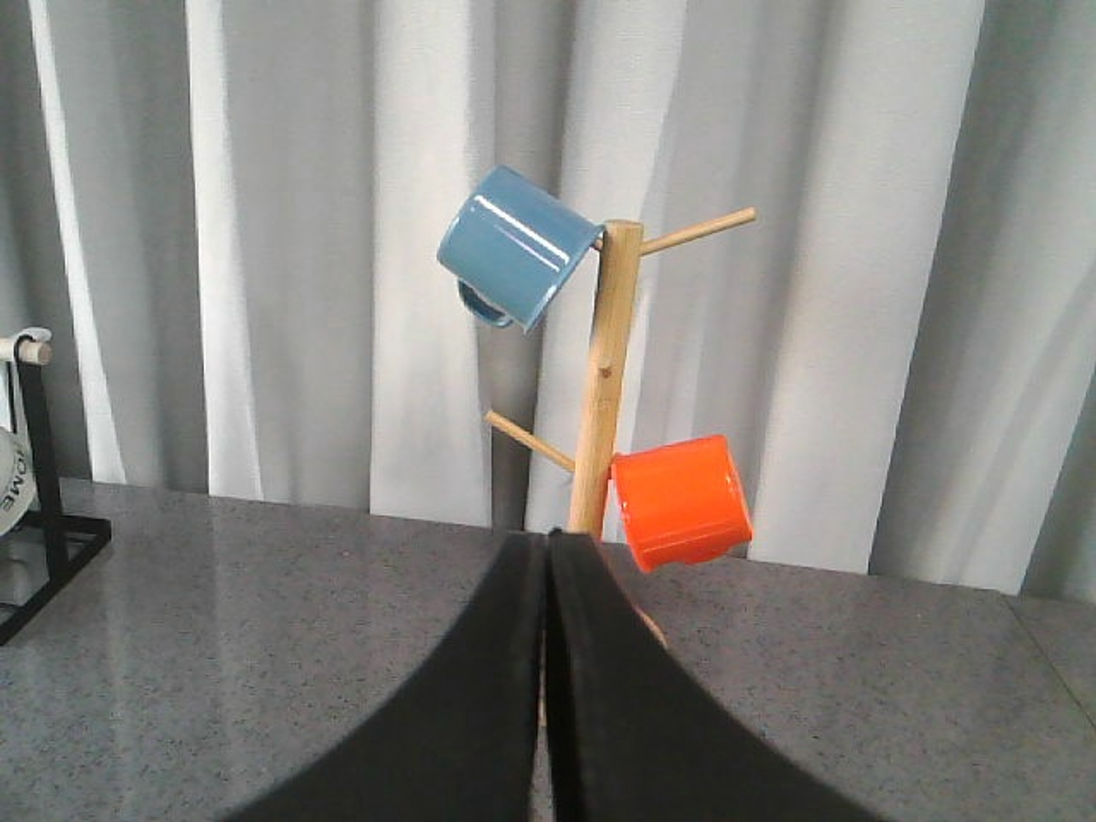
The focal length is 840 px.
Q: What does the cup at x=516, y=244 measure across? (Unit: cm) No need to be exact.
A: 7 centimetres.
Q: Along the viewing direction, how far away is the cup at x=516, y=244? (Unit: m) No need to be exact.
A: 0.44 metres.
